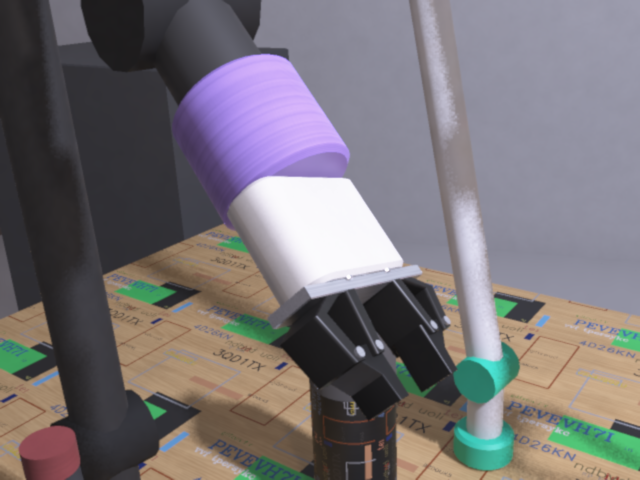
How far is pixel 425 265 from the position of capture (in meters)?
3.441

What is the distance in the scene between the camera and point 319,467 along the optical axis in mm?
726

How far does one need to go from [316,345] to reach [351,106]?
11.042 ft

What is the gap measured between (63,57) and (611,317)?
154.7 centimetres

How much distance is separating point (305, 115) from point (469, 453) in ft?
1.936

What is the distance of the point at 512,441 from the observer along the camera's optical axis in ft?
2.639

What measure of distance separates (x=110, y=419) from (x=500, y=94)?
3.010m

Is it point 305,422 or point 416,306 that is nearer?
point 416,306

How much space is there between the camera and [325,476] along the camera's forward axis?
2.365 ft

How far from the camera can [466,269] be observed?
0.748 meters

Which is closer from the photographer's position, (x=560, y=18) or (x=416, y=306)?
(x=416, y=306)

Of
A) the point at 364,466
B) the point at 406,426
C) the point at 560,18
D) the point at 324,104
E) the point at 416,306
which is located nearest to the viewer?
the point at 416,306

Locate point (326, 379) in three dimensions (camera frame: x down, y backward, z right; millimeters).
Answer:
(56, -281, 3)

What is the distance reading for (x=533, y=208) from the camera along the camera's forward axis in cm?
344.5

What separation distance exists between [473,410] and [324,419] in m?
0.199

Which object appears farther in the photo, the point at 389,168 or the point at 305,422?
the point at 389,168

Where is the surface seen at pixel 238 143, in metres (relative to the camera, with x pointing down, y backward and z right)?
(-0.043, -0.316, -0.036)

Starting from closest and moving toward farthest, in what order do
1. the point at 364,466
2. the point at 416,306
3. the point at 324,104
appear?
the point at 416,306, the point at 364,466, the point at 324,104

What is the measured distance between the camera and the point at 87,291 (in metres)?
0.564

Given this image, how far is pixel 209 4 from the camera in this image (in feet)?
1.158

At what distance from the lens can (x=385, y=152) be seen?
3590 mm

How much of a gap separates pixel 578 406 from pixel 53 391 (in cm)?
71.6

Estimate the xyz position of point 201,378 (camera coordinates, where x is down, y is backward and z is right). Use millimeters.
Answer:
(199, -1015, -170)
